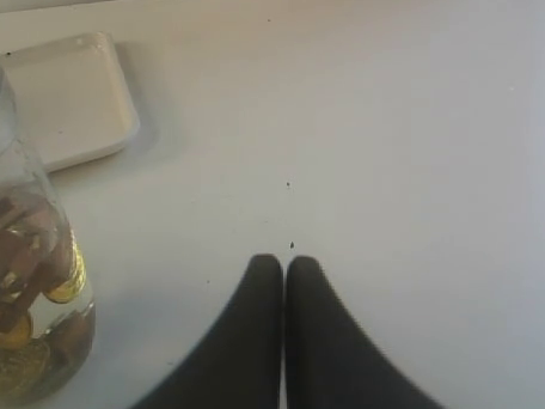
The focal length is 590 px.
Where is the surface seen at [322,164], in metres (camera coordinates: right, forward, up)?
(0.033, 0.395, 0.027)

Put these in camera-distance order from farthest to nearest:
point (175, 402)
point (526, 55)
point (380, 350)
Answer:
1. point (526, 55)
2. point (380, 350)
3. point (175, 402)

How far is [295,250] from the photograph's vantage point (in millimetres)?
339

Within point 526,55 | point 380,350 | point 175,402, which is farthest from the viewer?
point 526,55

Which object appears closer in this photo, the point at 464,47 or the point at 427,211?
the point at 427,211

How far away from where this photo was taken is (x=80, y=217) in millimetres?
389

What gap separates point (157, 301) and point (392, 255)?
131mm

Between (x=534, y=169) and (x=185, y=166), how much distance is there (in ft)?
0.749

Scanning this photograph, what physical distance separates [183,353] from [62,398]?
2.32 inches

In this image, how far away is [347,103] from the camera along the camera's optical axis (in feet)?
1.468

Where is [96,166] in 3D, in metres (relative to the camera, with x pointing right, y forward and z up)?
(-0.128, 0.429, 0.028)

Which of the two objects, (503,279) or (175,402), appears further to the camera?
(503,279)

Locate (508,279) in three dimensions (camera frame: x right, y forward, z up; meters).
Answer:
(0.120, 0.304, -0.038)

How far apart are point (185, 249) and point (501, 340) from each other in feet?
0.580

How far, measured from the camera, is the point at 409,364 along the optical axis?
0.275 metres

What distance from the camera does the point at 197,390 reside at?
0.073 m

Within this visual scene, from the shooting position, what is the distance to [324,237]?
0.343 m

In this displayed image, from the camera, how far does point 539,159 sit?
1.208 feet

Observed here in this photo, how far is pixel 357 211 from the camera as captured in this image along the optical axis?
0.356 meters

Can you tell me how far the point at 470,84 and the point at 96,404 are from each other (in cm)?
33.7

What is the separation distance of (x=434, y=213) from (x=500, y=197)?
4.0 centimetres

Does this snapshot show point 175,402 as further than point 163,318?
No

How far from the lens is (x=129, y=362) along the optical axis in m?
0.298
